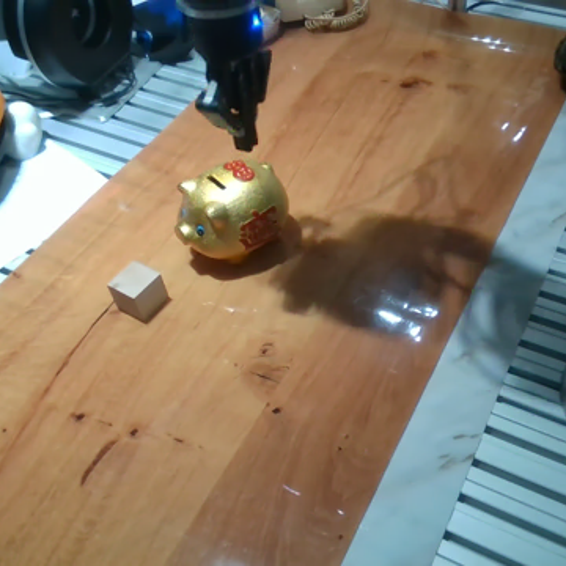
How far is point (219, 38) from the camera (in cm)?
71.6
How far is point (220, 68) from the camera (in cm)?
74.0
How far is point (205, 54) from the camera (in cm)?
73.5
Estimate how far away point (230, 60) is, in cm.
74.7
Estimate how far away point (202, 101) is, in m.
0.744
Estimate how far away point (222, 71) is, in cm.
74.2
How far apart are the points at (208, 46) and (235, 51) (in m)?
0.027
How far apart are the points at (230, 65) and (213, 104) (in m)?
0.047
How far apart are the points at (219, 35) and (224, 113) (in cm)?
8.1
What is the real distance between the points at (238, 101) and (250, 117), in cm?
5.7
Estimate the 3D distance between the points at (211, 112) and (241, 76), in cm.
4.9
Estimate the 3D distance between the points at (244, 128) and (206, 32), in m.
0.124
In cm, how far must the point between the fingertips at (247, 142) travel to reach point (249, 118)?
2.8
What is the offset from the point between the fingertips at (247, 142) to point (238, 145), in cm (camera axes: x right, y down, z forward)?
-0.7, 0.9, -2.7
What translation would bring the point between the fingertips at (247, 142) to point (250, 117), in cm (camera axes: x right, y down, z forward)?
0.5, -2.7, -1.3
